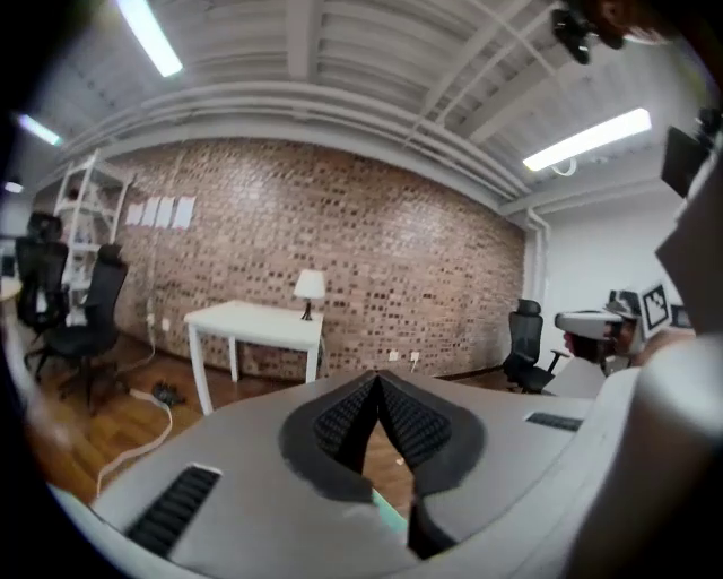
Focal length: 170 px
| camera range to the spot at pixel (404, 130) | 1.158 meters |
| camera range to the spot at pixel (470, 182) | 1.771 meters |
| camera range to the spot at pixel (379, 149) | 1.440 meters |
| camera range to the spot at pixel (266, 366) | 1.302 meters |
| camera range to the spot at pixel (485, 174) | 1.464 meters |
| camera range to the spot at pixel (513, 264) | 2.056 meters |
